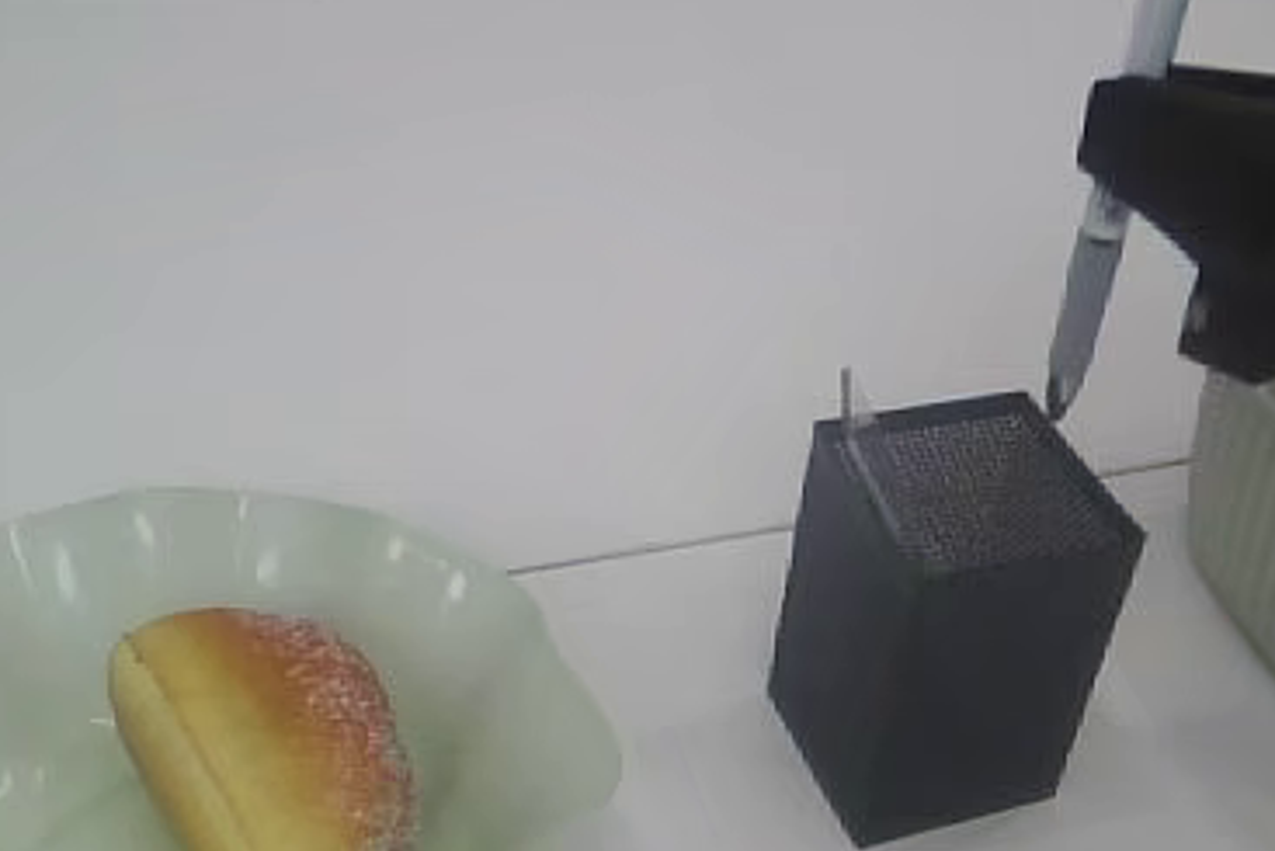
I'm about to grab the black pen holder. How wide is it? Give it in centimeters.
about 9.5 cm
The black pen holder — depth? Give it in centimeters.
about 44.7 cm
